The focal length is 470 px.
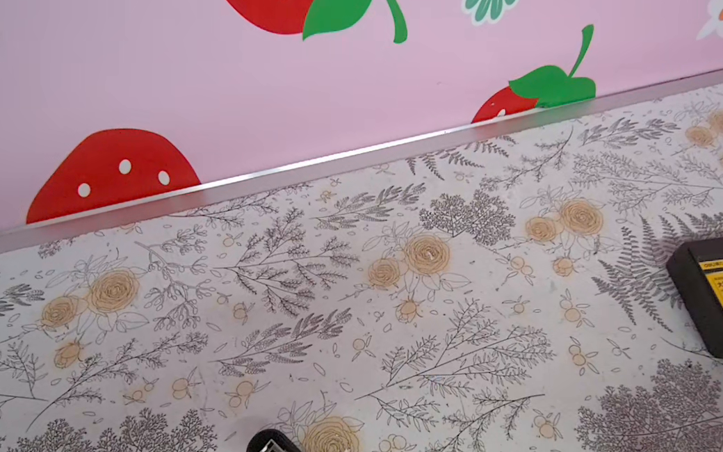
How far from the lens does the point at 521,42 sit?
0.471 m

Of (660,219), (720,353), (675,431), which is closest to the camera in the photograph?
(675,431)

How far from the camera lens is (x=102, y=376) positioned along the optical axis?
0.354 m

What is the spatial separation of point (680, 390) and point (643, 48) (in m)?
0.357

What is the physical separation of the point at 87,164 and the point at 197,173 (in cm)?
8.9

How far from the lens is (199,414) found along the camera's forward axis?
0.331 metres

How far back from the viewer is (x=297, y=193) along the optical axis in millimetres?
452

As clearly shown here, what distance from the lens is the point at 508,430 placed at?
308 millimetres

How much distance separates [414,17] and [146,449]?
38.2 cm

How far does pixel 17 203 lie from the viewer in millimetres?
451

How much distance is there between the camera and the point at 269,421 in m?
0.324

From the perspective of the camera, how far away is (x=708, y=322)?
0.331 m

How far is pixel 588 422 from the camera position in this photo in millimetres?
306

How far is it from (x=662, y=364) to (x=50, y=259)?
1.666ft

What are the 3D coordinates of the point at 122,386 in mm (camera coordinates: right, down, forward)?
(-176, 113, 348)

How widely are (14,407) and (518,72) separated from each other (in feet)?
1.685

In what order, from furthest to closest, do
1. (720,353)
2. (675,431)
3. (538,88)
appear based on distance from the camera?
1. (538,88)
2. (720,353)
3. (675,431)

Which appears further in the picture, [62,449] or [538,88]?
[538,88]

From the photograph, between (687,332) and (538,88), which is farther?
(538,88)

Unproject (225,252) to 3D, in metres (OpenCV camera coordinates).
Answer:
(-0.116, 0.025, 0.415)

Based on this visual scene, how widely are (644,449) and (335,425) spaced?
0.219m

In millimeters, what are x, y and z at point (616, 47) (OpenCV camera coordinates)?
(271, -172, 502)
